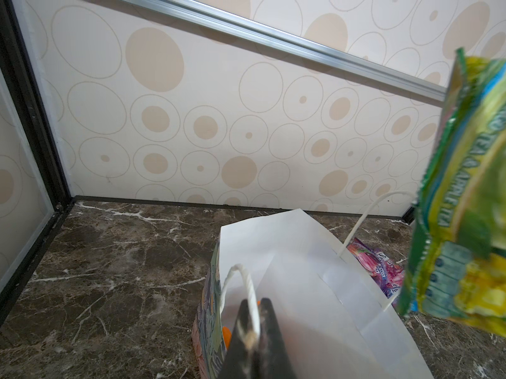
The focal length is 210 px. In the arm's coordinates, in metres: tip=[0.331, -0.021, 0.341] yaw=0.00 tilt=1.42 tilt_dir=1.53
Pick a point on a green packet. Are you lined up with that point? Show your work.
Green packet: at (484, 267)
Spot straight below the gripper: below the picture
Error right in the picture ≈ 0.110 m
Error up in the picture ≈ 0.015 m
Picture right, in the arm's axes = (cos(yaw), sin(yaw)) = (cos(0.00), sin(0.00)) = (1.000, 0.000)
Picture up, in the arm's axes = (-sin(yaw), cos(yaw)) = (0.000, 1.000)
Move = error right × picture right + error up × picture up = 0.110 × (1.000, 0.000) + 0.015 × (0.000, 1.000) = (0.110, 0.015) m
New position = tip + move = (0.331, -0.021) + (0.110, 0.015) = (0.441, -0.006) m
Distance to move = √(0.110² + 0.015²) = 0.111 m
Lined up (within 0.02 m)? 0.111 ≥ 0.02, so no
